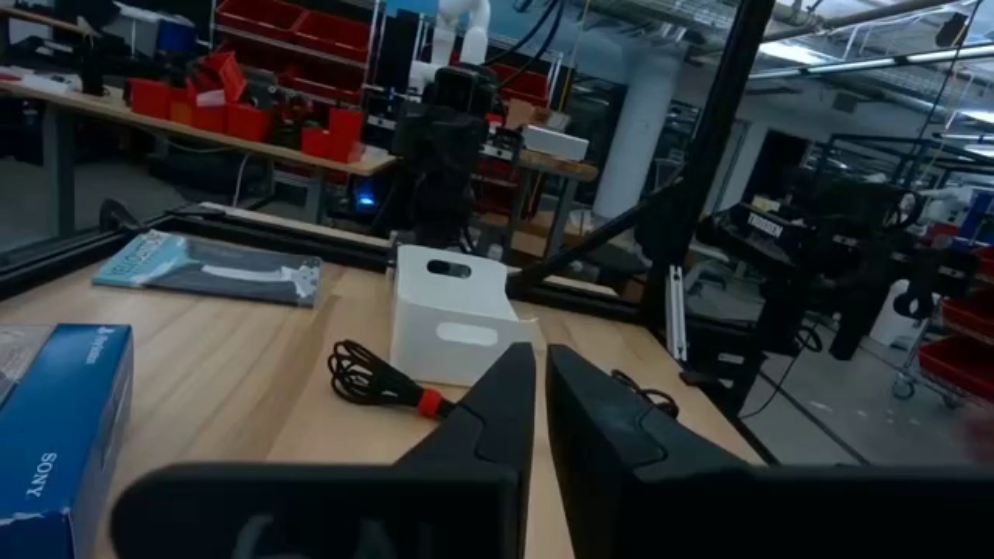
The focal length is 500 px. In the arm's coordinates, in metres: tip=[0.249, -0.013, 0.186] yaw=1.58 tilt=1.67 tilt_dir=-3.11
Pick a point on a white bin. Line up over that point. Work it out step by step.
White bin: at (457, 325)
Going straight down, the gripper lands: below the image
Offset right in the image ≈ -0.023 m
Offset up in the image ≈ 0.375 m
Image right, in the arm's axes = (cos(yaw), sin(yaw)) = (cos(1.58), sin(1.58)) = (-0.009, 1.000)
Image up, in the arm's axes = (-sin(yaw), cos(yaw)) = (-1.000, -0.009)
Move = offset right × image right + offset up × image up = -0.023 × (-0.009, 1.000) + 0.375 × (-1.000, -0.009) = (-0.375, -0.026) m
Goal = tip + move = (0.249, -0.013) + (-0.375, -0.026) = (-0.126, -0.039) m
Length of the move = √((-0.375)² + (-0.026)²) = 0.376 m
Lined up before the move (within 0.02 m)? 0.376 ≥ 0.02, so no
